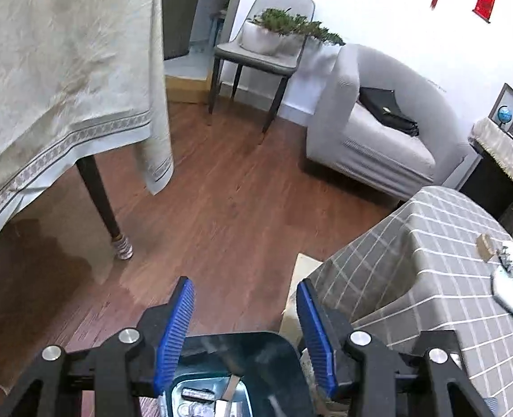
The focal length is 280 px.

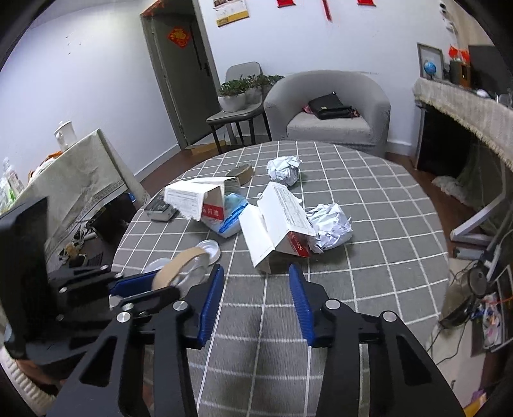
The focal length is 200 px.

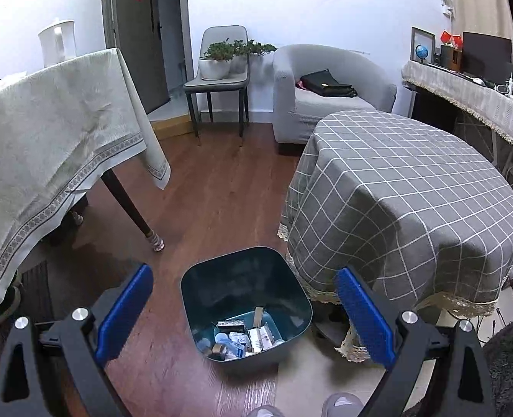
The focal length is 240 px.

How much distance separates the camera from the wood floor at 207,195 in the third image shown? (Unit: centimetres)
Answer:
113.1 centimeters.
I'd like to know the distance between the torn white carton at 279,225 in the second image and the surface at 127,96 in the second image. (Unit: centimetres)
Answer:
234.5 centimeters.
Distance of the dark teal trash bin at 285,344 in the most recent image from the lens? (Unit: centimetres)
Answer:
35.5 centimeters.
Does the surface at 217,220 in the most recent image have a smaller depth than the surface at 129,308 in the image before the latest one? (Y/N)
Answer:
N.
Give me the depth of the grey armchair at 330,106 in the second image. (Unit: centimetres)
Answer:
106.5 centimeters.
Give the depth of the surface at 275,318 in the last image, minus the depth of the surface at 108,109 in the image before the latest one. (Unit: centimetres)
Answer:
-72.5 centimeters.
